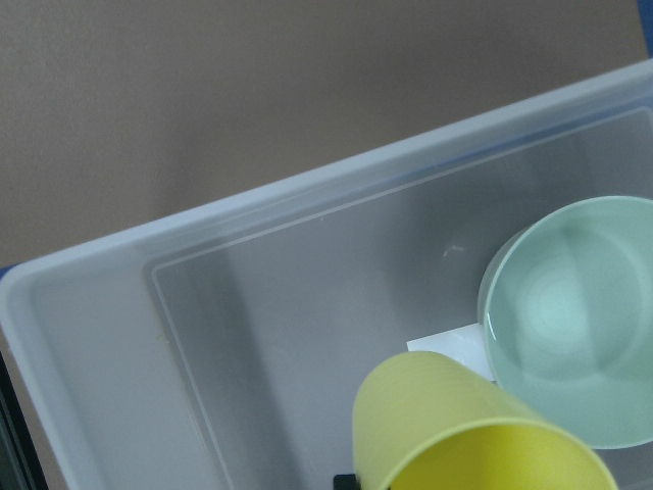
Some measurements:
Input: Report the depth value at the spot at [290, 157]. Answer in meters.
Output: 0.257 m
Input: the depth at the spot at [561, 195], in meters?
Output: 0.259 m
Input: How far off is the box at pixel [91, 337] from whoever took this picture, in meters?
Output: 0.264 m
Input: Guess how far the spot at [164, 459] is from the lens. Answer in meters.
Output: 0.270 m
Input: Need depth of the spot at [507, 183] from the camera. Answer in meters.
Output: 0.258 m
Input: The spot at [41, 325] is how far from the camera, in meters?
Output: 0.263 m
